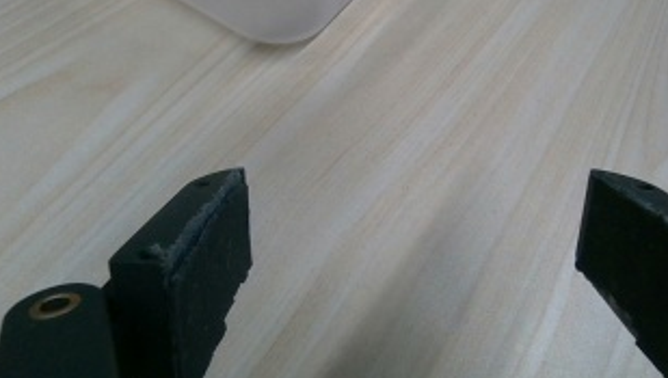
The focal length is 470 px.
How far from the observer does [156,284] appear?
6.7cm

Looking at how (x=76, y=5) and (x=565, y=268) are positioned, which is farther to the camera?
(x=76, y=5)

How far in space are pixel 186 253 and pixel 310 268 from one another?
0.243 ft

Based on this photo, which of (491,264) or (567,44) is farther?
(567,44)

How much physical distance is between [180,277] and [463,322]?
9.6 cm

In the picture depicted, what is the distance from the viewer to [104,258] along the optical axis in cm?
13.9

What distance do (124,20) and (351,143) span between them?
96 mm

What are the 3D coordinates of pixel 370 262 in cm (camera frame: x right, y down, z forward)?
(1.1, 2.2, 14.4)

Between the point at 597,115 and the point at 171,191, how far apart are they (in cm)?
15.9

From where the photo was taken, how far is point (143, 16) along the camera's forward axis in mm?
178

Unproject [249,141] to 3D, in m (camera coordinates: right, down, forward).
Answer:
(-0.028, -0.016, 0.159)

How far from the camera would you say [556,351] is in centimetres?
13.5

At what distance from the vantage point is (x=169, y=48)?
6.81 inches

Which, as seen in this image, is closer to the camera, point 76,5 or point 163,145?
point 163,145

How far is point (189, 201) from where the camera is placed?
0.263ft

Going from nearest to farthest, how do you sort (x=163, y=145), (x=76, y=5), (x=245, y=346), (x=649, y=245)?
(x=649, y=245), (x=245, y=346), (x=163, y=145), (x=76, y=5)

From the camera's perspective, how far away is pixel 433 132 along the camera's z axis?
0.546 ft

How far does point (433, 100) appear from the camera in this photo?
17.3 cm

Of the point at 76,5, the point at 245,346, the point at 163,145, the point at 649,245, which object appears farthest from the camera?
the point at 76,5

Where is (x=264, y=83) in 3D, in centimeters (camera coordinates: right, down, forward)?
(-2.5, -3.8, 17.0)

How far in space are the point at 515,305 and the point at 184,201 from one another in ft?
0.347

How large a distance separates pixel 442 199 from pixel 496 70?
0.215 feet

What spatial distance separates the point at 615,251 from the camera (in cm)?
7.2
